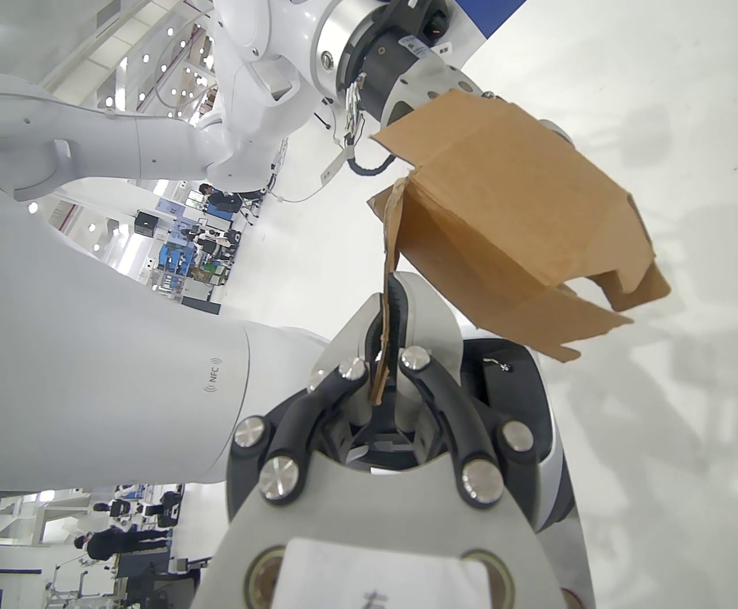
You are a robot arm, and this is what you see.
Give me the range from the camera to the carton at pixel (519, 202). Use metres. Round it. 0.11 metres
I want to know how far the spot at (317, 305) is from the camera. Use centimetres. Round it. 245 centimetres
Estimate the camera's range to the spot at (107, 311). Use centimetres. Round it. 25 centimetres
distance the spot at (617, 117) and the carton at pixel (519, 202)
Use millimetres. 283 millimetres
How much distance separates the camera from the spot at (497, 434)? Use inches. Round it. 3 inches
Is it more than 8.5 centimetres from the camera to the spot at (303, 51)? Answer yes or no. yes
